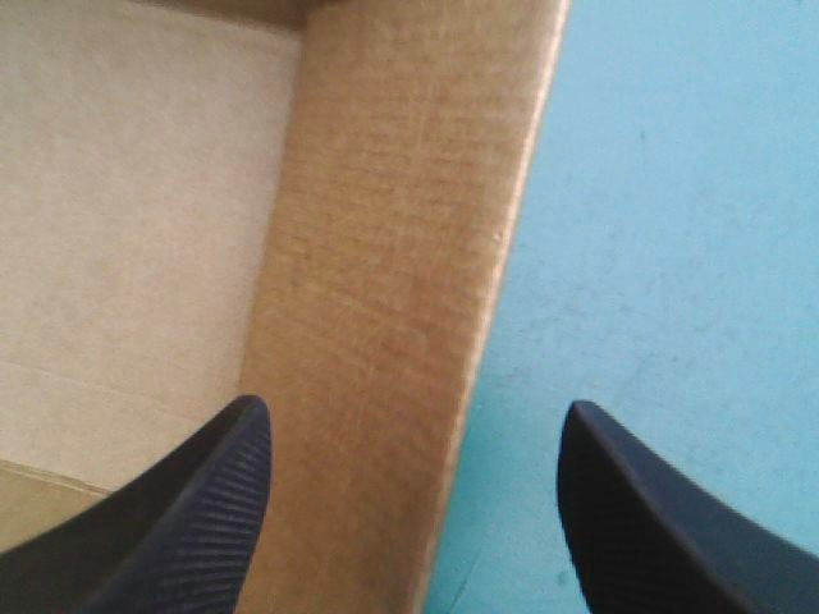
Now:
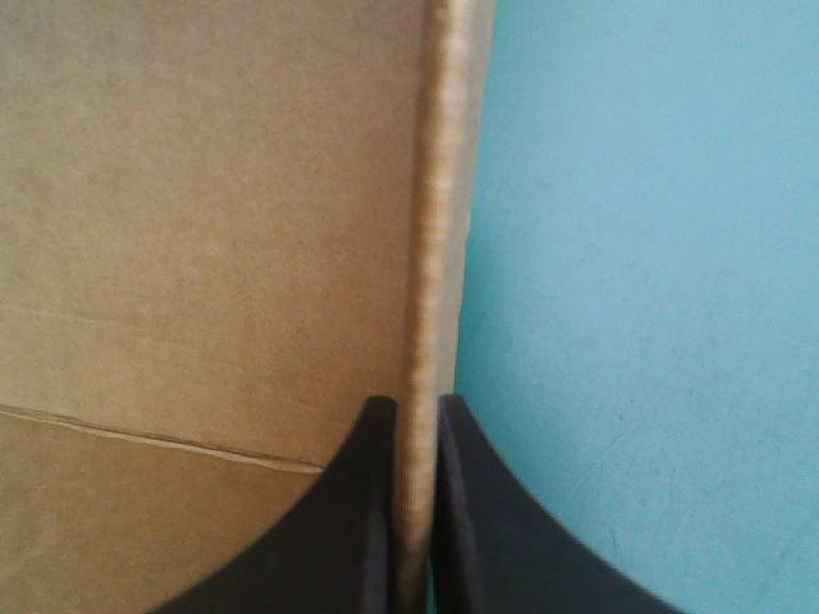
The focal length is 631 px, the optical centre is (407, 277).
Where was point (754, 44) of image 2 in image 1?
out of view
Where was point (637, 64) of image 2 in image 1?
out of view
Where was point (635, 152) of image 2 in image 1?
out of view
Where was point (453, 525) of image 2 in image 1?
on the gripper
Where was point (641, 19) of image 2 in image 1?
out of view
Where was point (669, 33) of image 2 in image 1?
out of view
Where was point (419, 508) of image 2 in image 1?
moved
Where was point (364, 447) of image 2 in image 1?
on the gripper
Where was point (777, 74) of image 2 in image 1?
out of view
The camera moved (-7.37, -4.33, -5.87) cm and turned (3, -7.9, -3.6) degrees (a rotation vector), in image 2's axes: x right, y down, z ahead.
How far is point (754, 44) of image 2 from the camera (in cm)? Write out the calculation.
Same point in image 1: out of view, so can't triangulate
Depth ≈ 32.7 cm
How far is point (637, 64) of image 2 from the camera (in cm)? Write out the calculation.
Same point in image 1: out of view, so can't triangulate
Depth ≈ 33.4 cm
